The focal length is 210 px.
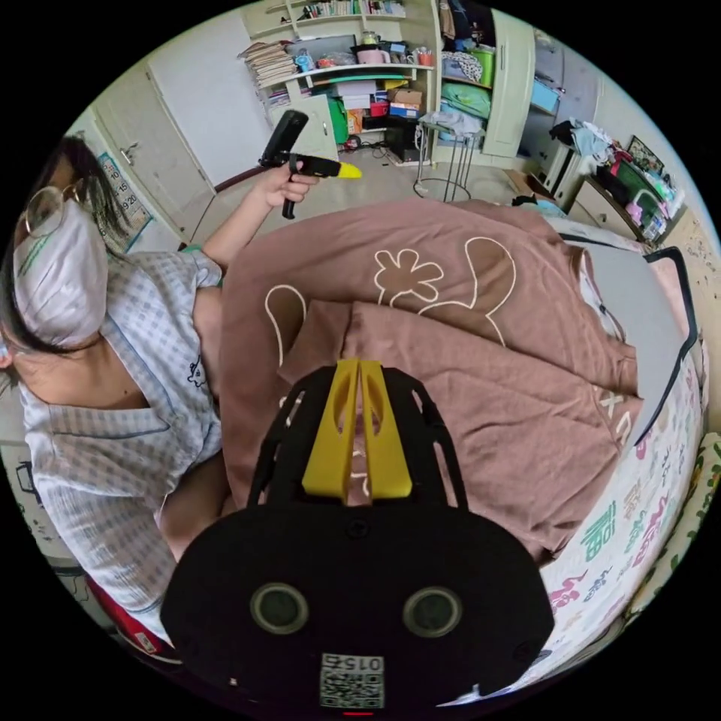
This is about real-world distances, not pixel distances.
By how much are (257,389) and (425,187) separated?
1834mm

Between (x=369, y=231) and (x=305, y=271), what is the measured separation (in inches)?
5.46

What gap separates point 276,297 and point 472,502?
0.37m

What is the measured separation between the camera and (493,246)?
0.30 meters

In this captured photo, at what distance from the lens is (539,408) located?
8.22 inches

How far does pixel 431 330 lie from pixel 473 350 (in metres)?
0.06

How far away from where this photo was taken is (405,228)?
332 mm

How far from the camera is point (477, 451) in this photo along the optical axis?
206 mm

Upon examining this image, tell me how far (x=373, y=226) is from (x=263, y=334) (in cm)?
26.8

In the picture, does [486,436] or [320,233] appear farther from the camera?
[320,233]

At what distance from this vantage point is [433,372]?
237 millimetres

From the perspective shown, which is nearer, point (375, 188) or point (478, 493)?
point (478, 493)

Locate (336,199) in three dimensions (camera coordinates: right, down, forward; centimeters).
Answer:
(-16.6, -123.2, 130.9)

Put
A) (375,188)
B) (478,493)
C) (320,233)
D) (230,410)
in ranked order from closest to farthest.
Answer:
(478,493) → (230,410) → (320,233) → (375,188)

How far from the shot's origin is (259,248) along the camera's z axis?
334mm

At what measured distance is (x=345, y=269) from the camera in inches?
11.99

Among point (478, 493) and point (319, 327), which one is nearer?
point (478, 493)

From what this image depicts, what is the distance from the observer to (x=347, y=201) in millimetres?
1294

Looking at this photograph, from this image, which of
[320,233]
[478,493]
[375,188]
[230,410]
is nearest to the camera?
[478,493]

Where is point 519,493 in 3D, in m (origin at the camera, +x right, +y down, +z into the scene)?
(0.192, 0.153, 0.182)

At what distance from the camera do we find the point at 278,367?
26.4 centimetres

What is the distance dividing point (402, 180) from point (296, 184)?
5.183 ft

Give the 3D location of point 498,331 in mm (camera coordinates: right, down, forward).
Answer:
(193, -45, 255)
